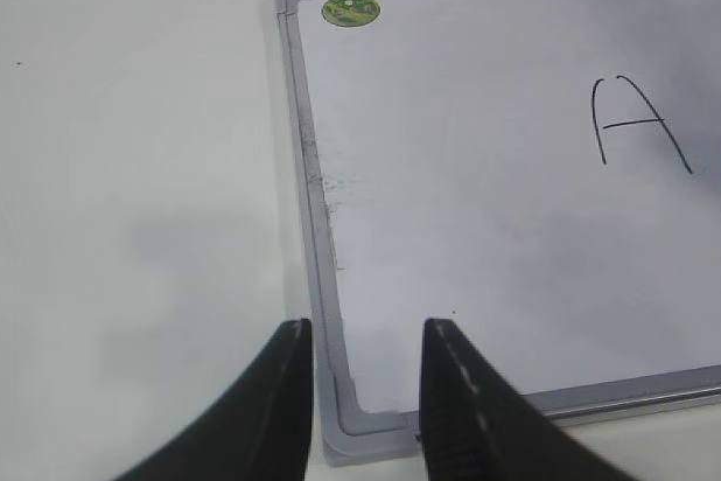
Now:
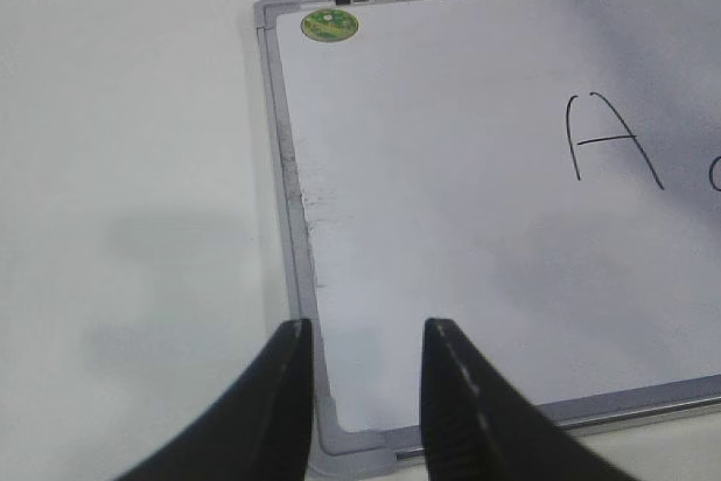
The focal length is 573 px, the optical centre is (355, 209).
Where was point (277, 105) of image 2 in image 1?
[297, 90]
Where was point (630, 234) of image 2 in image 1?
[657, 218]
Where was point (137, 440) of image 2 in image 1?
[158, 418]
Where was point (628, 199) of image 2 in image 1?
[655, 183]
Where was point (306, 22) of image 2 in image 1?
[327, 7]
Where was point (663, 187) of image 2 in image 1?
[691, 171]
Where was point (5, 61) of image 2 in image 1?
[31, 48]
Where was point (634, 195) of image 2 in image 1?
[661, 179]
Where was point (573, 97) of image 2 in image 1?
[599, 80]
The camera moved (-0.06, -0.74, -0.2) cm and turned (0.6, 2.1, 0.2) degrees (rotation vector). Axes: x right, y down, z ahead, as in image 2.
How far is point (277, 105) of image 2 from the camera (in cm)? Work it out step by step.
Match in image 1: (297, 90)
Lens distortion: small
With the camera's turn undone = (297, 90) rotated by (-0.6, -2.1, -0.2) degrees = (275, 96)
Parallax in y = 96 - 105 = -9 px, too small to triangulate
Depth ≈ 50.3 cm
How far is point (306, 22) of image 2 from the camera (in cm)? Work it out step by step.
Match in image 1: (327, 7)
Lens distortion: small
With the camera's turn undone = (327, 7) rotated by (-0.6, -2.1, -0.2) degrees = (305, 13)
Parallax in y = 13 - 22 = -9 px, too small to triangulate
Depth ≈ 57.7 cm
